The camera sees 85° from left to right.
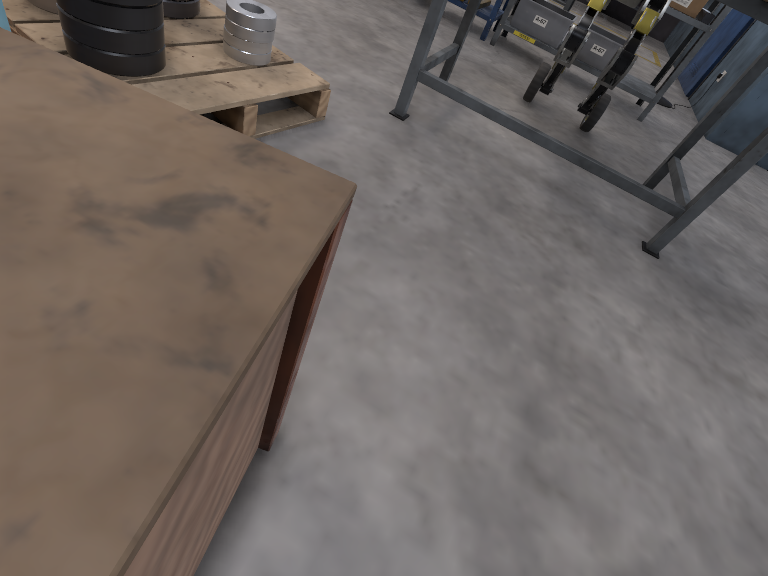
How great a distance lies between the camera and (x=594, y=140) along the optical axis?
2328 mm

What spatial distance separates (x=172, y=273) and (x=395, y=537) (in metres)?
0.624

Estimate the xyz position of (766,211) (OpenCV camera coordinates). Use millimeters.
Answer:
(2259, -452, 2458)

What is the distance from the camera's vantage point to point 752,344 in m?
1.427

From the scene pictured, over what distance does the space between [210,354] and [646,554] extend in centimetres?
96.2

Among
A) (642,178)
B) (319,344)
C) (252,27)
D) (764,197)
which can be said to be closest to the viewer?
(319,344)

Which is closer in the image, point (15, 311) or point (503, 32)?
point (15, 311)

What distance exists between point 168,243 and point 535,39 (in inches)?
131.71

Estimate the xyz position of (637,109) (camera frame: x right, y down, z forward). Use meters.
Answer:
(1.895, -1.335, 3.112)

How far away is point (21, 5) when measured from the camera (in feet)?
3.759

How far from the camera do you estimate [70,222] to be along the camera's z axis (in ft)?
0.797

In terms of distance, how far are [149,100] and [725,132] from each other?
4005 millimetres

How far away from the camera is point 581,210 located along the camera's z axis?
5.562 ft

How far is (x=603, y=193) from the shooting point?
6.166ft

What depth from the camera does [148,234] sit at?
0.836 feet

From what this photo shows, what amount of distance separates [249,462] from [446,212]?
3.197 ft

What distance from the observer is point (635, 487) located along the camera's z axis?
894 millimetres

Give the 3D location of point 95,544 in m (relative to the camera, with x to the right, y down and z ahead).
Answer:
(-0.107, 0.095, 0.154)

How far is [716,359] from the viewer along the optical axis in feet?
4.270

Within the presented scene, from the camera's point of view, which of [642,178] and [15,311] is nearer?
[15,311]

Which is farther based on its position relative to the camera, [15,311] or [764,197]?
[764,197]

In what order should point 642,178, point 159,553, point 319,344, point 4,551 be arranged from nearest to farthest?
point 4,551 < point 159,553 < point 319,344 < point 642,178

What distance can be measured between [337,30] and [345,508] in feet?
7.537
